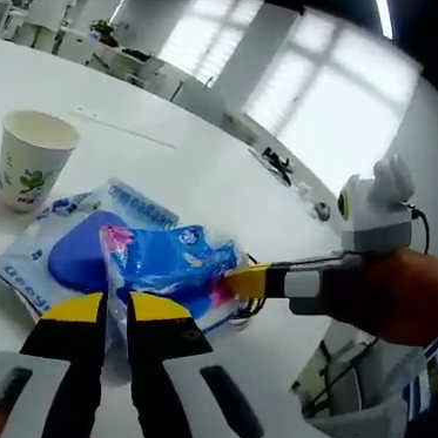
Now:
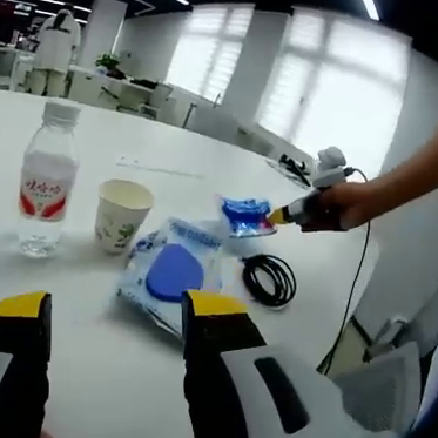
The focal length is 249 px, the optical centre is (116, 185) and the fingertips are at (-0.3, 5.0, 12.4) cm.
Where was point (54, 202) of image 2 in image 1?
out of view
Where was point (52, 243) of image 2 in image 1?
out of view
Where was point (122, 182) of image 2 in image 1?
[39, 114]
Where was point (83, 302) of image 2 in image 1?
out of view
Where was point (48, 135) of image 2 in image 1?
out of view
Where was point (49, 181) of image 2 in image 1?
out of view
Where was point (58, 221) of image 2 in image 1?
out of view
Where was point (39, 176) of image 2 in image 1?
out of view
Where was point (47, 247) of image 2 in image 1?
out of view
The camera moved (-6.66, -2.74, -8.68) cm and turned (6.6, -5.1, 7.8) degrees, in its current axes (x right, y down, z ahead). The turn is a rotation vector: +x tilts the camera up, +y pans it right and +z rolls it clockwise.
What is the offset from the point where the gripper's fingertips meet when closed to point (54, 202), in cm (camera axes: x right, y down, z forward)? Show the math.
Match in image 1: out of view, so can't triangulate
Estimated depth: about 23.5 cm
Right of the camera = (x - centre x) * depth / focal length = (54 - 116) * 23.5 / 249 = -5.9 cm
Down from the camera = (y - centre y) * depth / focal length = (202 - 185) * 23.5 / 249 = 1.6 cm
Offset = (right, down, depth) - fingertips = (-5.9, 1.6, 23.5) - (-0.3, 5.0, 12.4) = (-5.6, -3.4, 11.1) cm
Between the fingers? no
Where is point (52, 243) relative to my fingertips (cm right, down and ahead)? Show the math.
Match in image 1: out of view, so can't triangulate
Estimated depth: about 27.3 cm
Right of the camera: about -7.3 cm
Down from the camera: about 6.6 cm
Offset = (right, down, depth) - fingertips = (-7.3, 6.6, 27.3) - (-0.3, 5.0, 12.4) = (-7.0, 1.6, 14.9) cm
Between the fingers? no
